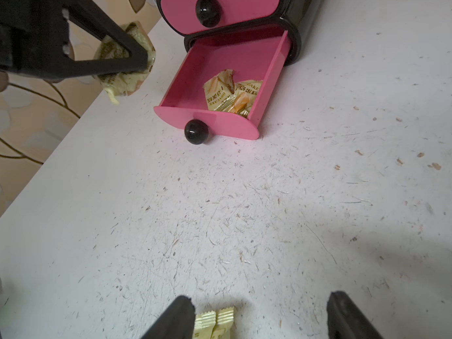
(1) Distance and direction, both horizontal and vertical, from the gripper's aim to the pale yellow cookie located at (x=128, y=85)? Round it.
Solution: Left: 0.13 m, up: 0.07 m
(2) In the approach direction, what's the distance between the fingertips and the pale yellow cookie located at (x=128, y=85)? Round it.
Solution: 0.17 m
